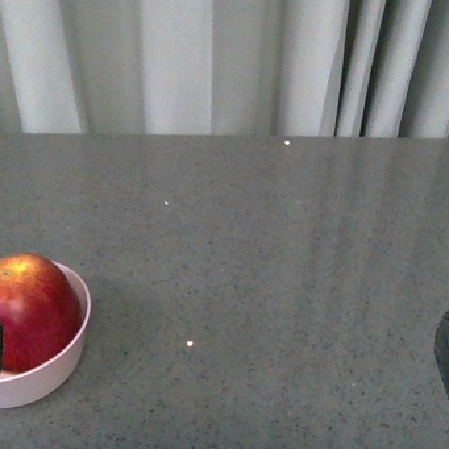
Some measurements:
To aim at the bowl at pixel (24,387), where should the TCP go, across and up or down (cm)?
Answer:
Move the gripper 10.8 cm to the left and 20.3 cm down.
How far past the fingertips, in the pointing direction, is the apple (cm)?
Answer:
Around 18.9 cm to go.
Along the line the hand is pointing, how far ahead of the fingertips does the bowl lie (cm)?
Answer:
Close to 16.2 cm.
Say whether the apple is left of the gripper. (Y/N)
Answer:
Y
